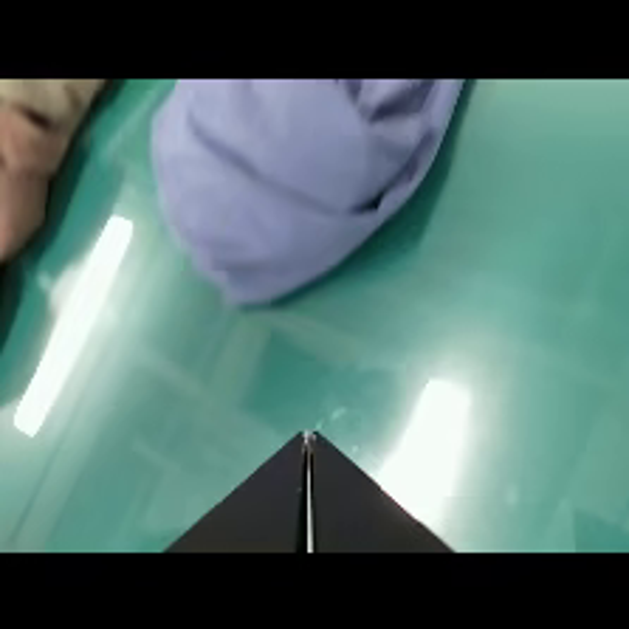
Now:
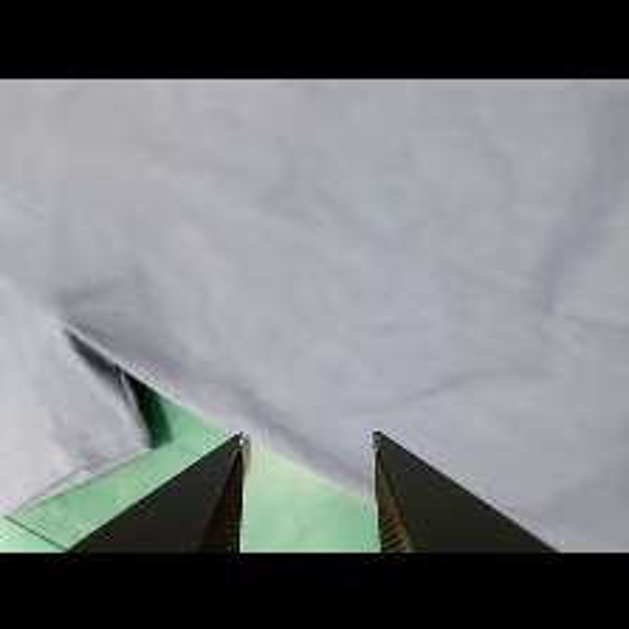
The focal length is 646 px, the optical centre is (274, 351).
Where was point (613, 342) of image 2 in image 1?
out of view
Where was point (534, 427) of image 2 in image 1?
out of view
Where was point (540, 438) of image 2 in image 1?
out of view
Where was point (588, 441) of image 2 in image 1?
out of view
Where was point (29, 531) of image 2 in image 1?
out of view
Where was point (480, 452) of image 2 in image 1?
out of view
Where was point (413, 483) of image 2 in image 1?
on the gripper
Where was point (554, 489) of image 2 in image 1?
out of view
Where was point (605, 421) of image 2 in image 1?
out of view
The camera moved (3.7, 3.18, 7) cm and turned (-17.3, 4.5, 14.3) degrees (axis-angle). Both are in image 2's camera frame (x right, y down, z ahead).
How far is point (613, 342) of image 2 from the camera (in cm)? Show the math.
In image 1: out of view, so can't triangulate
Depth: about 32.9 cm
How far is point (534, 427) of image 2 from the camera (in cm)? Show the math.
In image 1: out of view, so can't triangulate
Depth: about 35.1 cm
